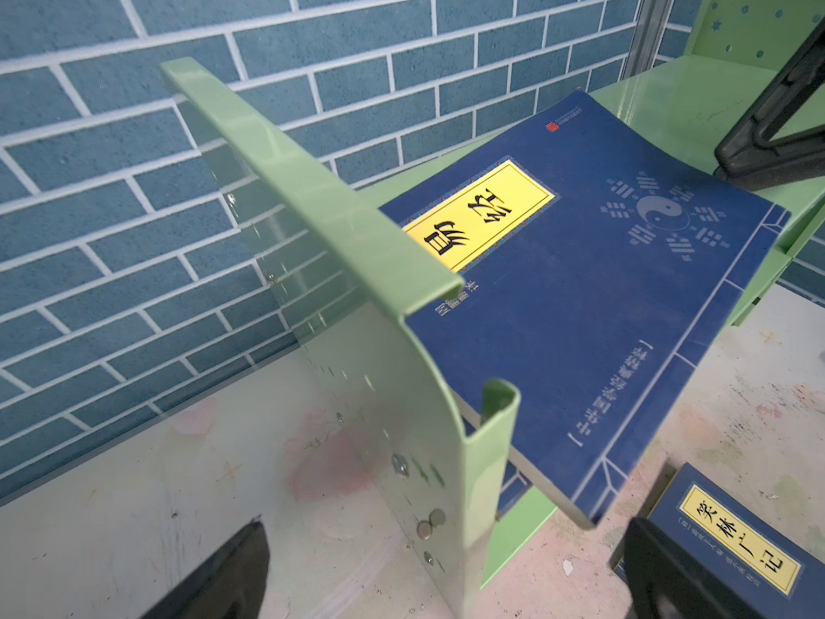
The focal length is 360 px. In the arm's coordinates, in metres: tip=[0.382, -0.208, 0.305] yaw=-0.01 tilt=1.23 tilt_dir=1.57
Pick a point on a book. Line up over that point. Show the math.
Book: at (606, 249)
Where the gripper would land: (440, 536)
Error right in the picture ≈ 0.067 m
Error up in the picture ≈ 0.092 m
Picture right, in the arm's axes = (cos(yaw), sin(yaw)) = (cos(-0.01), sin(-0.01)) = (1.000, -0.010)
Picture up, in the arm's axes = (-sin(yaw), cos(yaw)) = (0.010, 1.000)
Move = error right × picture right + error up × picture up = 0.067 × (1.000, -0.010) + 0.092 × (0.010, 1.000) = (0.068, 0.091) m
New position = tip + move = (0.382, -0.208) + (0.068, 0.091) = (0.450, -0.117) m
Length of the move = √(0.068² + 0.091²) = 0.114 m
Lined up before the move (within 0.02 m)? 0.114 ≥ 0.02, so no
